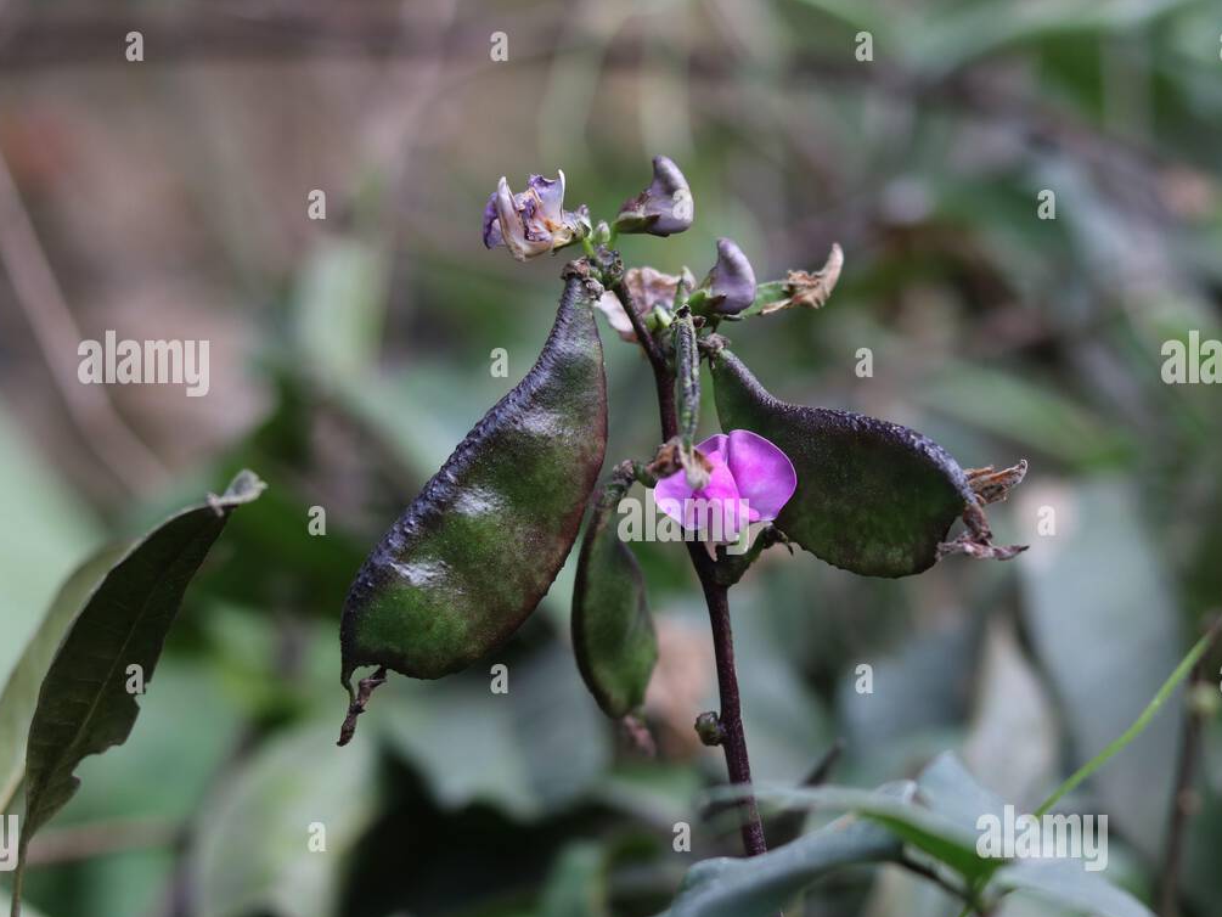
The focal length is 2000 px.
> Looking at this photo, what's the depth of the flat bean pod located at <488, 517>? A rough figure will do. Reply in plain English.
25cm.
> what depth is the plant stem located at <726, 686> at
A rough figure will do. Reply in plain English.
Close to 26cm.
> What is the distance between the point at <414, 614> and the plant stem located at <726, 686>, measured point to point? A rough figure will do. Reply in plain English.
Estimated: 4cm.
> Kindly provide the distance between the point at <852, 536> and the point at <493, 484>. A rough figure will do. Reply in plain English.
Estimated: 5cm.
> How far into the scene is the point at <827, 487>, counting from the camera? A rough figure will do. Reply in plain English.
About 26cm.
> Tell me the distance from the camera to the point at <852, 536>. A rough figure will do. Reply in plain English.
About 25cm from the camera.
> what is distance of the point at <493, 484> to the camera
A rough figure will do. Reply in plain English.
Depth: 25cm.
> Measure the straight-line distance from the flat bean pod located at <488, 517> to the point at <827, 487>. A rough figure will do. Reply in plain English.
Looks like 4cm.
